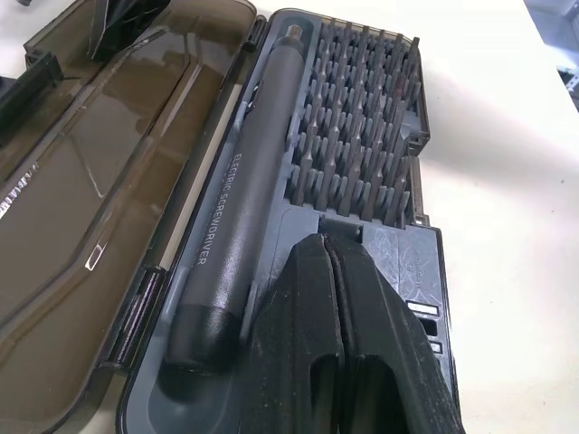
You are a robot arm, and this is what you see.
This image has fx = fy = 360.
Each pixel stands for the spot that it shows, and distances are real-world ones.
pixel (552, 419) / pixel (230, 53) distance: 19 cm
foreground pick, pixel (145, 206) vs pixel (402, 127): pixel (145, 206)
3D distance between pixel (270, 277) and pixel (402, 127): 9 cm
range pixel (145, 206) to pixel (164, 107): 5 cm
estimated depth of pixel (164, 107): 14 cm
